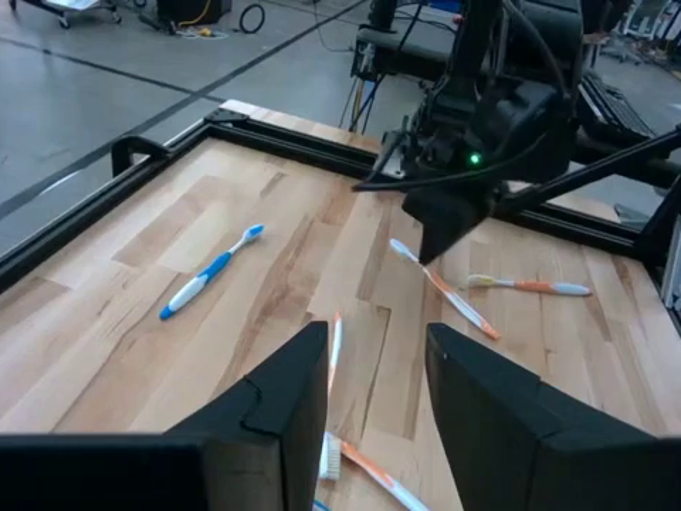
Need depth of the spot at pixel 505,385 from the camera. 7.3cm
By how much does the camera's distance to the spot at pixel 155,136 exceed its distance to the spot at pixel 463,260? 182.6cm
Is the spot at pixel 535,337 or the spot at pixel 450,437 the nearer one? The spot at pixel 450,437
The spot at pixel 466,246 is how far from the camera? 64.8cm
